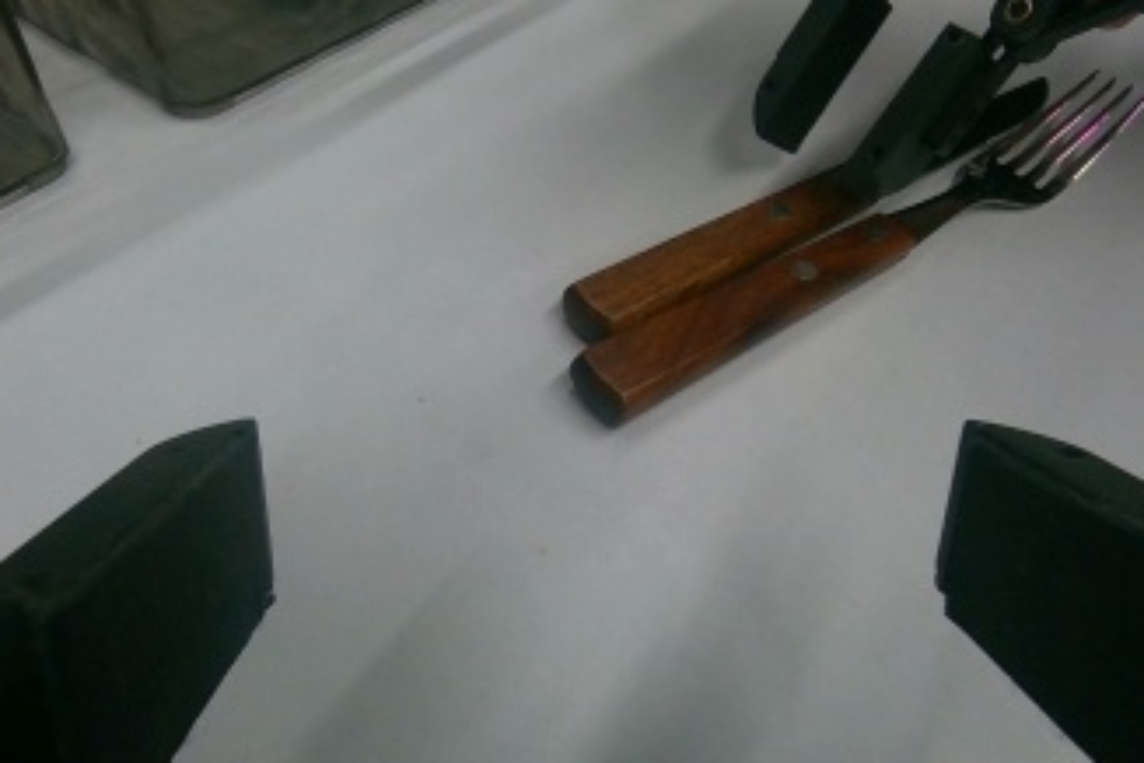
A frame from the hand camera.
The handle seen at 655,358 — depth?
~15.9 cm.
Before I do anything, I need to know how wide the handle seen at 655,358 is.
~1.5 cm.
